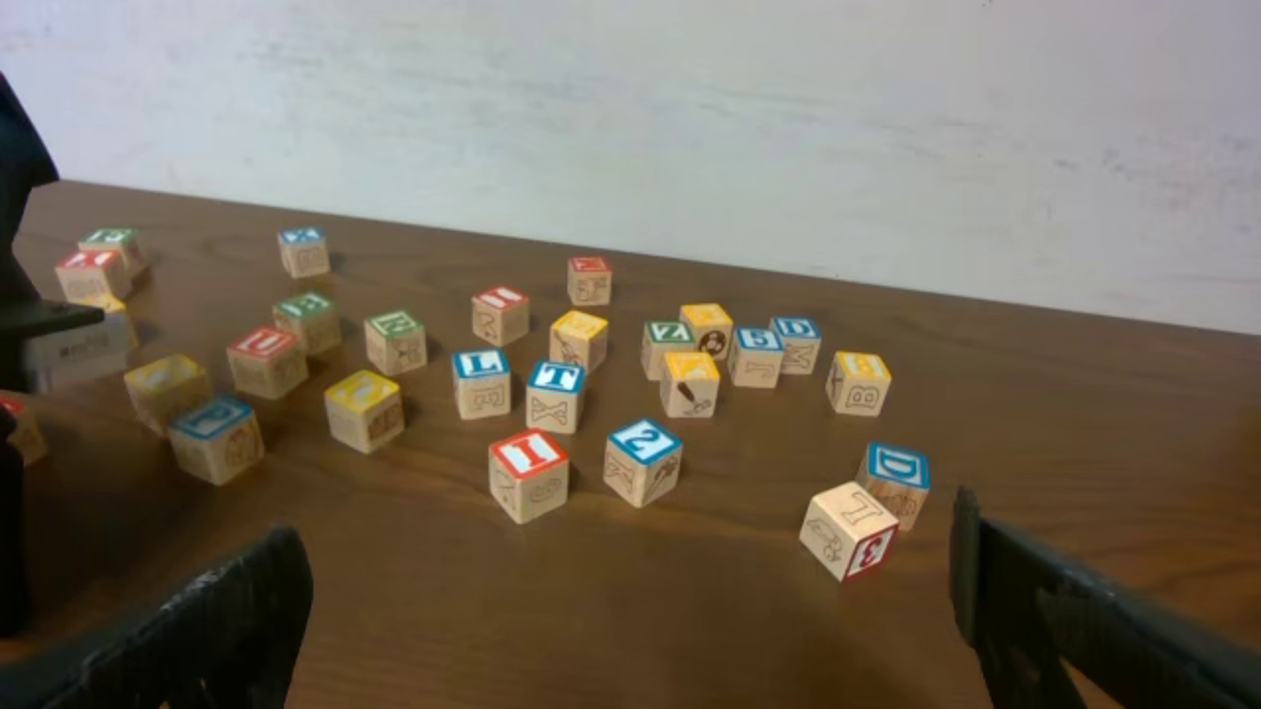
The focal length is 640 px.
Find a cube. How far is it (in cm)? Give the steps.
Location: (852, 524)
Edge pixels: (815, 496), (880, 562)
Span in the image = sqrt((880 - 815)^2 + (562 - 496)^2) = 93 px
Actual span ≈ 4.4 cm
Distance = focal length * actual span / span in the image = 640 * 4.4 / 93 = 30.3 cm
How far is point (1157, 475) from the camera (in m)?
0.399
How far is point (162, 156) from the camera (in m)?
0.638
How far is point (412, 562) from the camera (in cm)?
29.5
